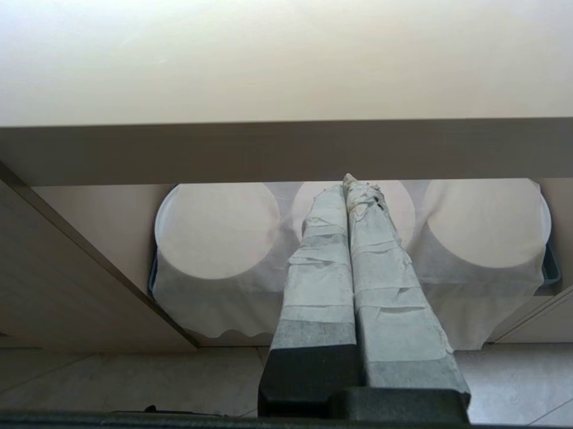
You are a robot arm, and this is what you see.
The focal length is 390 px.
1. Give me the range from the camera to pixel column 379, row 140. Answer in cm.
I'd say 34.6 cm.
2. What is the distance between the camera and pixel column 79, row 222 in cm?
About 54.3 cm from the camera.
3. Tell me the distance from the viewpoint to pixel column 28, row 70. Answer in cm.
37.9 cm from the camera.
